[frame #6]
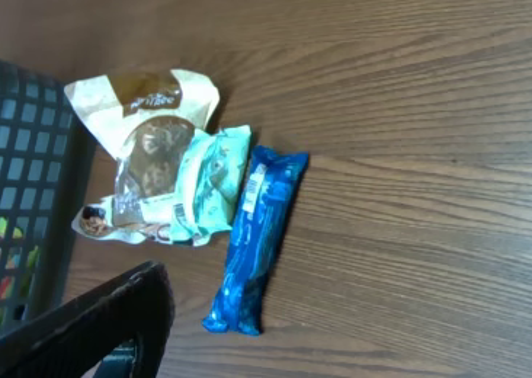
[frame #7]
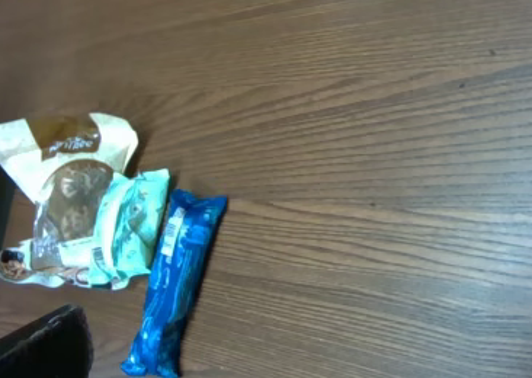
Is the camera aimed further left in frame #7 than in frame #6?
no
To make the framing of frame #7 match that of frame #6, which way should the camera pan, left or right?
left
